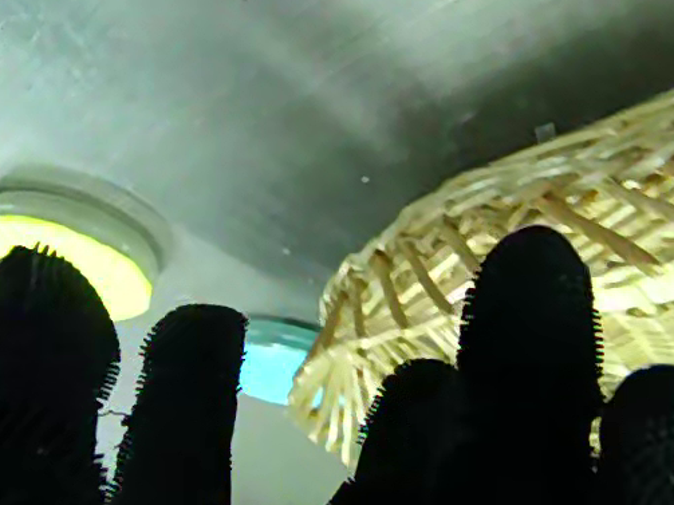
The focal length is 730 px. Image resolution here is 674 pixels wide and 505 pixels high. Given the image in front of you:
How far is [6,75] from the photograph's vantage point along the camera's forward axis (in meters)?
0.255

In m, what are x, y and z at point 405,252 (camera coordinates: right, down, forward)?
(0.021, 0.000, 0.226)

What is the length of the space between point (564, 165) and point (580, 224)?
0.030 metres

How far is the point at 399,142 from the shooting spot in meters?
0.251

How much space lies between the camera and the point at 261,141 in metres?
0.265

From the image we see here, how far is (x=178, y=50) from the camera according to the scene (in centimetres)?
23.0

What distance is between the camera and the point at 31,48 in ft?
0.794

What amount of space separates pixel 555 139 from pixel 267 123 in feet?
0.317

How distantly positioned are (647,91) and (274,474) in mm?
606

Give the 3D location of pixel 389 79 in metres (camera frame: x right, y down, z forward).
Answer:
(0.016, -0.052, 0.226)

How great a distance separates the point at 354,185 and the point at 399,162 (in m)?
0.025

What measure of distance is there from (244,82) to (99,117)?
0.065m

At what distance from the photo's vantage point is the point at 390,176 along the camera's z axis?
0.881 feet

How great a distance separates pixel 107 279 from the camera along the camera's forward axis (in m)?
0.348

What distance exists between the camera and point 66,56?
0.242 metres

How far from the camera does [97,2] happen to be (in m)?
0.219

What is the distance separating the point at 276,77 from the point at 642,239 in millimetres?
123

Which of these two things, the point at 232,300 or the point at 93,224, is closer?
the point at 93,224

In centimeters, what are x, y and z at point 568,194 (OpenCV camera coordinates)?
(6.0, -1.5, 19.3)
